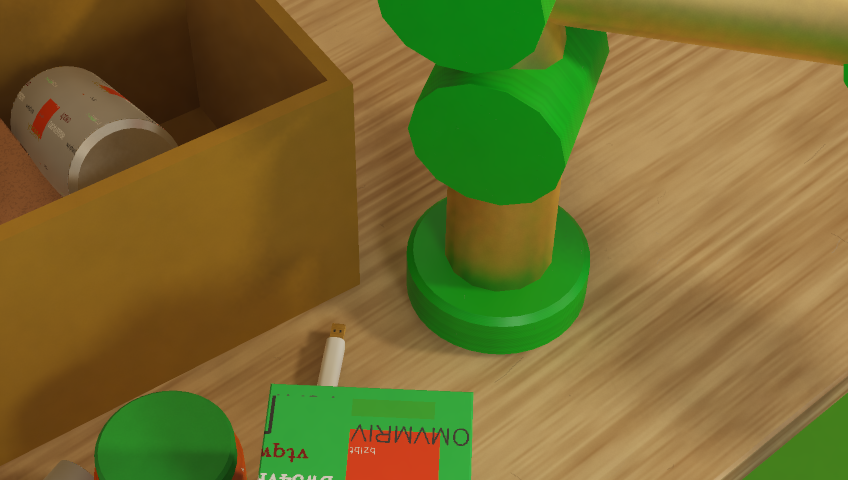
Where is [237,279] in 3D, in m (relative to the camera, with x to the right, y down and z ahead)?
(-0.106, 0.023, 0.837)

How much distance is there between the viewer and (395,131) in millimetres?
999

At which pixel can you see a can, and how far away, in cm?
[82,128], 79.7 cm

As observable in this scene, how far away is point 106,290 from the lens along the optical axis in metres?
0.777

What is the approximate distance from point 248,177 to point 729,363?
0.310 meters

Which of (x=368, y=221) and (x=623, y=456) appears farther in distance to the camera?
(x=368, y=221)

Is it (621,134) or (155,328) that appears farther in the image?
(621,134)

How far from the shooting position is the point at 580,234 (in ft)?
2.934

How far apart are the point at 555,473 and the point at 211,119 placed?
35.1 centimetres

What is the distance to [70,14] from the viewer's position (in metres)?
0.890

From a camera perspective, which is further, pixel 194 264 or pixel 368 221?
pixel 368 221

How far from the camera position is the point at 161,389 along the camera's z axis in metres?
0.859

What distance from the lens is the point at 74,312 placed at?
774mm

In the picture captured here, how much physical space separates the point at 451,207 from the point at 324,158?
0.081 m

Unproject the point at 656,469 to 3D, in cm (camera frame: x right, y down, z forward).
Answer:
(13.1, 12.9, 82.7)

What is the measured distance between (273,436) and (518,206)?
222 mm

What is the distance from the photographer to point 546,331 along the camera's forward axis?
0.868m

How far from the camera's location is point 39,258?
2.401 ft
